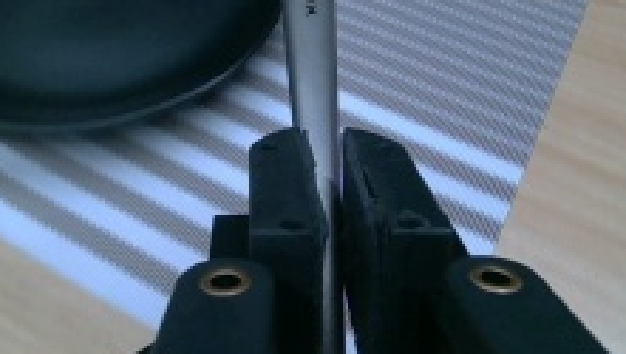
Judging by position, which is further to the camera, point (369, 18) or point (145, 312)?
point (369, 18)

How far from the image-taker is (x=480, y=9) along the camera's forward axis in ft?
1.18

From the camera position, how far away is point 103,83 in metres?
0.30

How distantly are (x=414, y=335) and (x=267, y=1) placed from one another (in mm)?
271

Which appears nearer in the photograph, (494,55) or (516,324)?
(516,324)

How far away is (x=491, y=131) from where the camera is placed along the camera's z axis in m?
0.31

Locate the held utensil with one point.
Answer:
[310,26]

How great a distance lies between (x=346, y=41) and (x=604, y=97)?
13.7cm

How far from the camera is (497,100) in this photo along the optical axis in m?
0.32

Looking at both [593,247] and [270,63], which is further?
[270,63]

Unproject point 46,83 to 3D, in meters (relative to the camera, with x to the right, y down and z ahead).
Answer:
(-0.133, -0.046, 0.295)

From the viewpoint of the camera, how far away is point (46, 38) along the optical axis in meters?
0.31

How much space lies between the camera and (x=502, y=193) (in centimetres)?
29.0

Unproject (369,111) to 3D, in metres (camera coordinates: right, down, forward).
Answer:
(0.028, -0.033, 0.310)

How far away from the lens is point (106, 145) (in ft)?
0.94

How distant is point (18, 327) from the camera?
0.24 m

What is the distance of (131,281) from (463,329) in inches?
8.18

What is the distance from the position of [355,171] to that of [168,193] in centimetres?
19.8
